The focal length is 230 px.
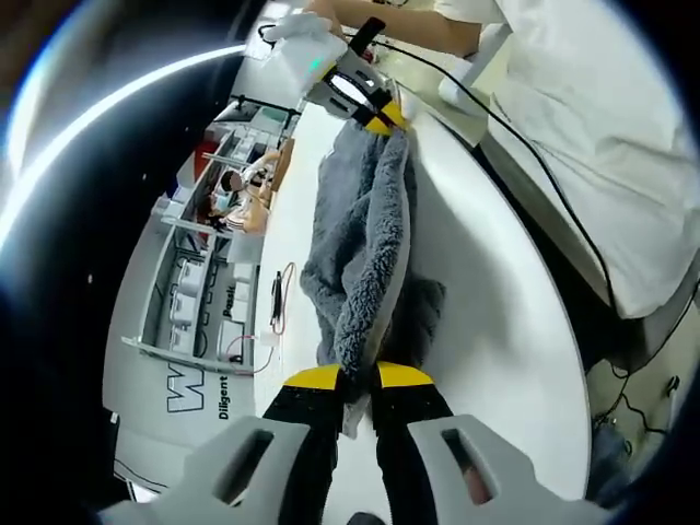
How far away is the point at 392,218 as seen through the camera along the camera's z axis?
0.533 feet

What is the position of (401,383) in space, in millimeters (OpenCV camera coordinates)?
(19, 49, 84)

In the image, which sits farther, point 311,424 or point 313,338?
point 313,338

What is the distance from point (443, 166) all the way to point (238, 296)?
8.529ft

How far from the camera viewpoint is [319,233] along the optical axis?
0.385m

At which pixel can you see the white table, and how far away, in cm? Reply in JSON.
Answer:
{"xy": [481, 284], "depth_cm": 14.6}

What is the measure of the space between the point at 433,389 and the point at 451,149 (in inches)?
8.21

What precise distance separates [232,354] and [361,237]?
2379mm

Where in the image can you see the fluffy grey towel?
(361, 235)

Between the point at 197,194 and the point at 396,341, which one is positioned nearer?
the point at 396,341

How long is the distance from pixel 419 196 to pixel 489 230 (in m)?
0.095

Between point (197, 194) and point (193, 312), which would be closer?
point (193, 312)

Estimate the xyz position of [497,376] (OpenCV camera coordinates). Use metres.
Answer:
(0.092, 0.073, 0.116)

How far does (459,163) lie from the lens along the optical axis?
0.182 metres

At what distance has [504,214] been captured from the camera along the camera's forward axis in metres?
0.137

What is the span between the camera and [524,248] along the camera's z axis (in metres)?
0.121

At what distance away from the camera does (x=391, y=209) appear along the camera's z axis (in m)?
0.173

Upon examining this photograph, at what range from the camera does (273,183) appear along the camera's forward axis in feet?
4.633

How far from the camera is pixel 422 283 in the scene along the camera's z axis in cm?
19.4
